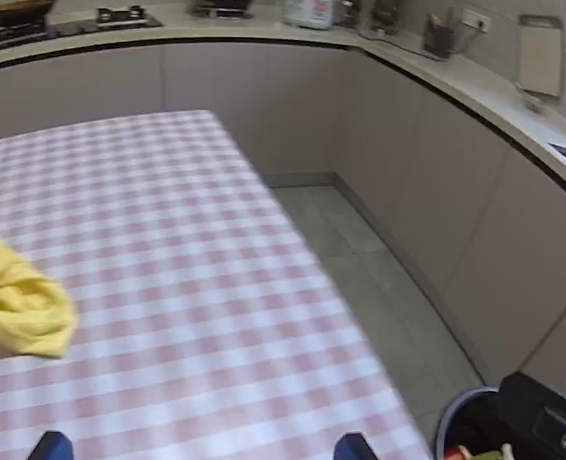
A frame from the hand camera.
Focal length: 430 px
(1) Tell me how far it is between pixel (x=535, y=420) and pixel (x=527, y=184).
A. 49 in B. 100 in
Solution: A. 49 in
(2) Given pixel (x=527, y=184) and pixel (x=535, y=420), return the one closer to the camera.
A. pixel (x=535, y=420) B. pixel (x=527, y=184)
Solution: A. pixel (x=535, y=420)
(3) Depth of pixel (x=219, y=432) from the viewer?
A. 9 in B. 4 in C. 18 in D. 2 in
Solution: A. 9 in
(4) So how far is pixel (x=404, y=7) from pixel (x=219, y=432)?
A. 99 in B. 176 in
Solution: A. 99 in
(5) Tell me if pixel (x=202, y=387) is farther away than pixel (x=406, y=375).
A. Yes B. No
Solution: B. No
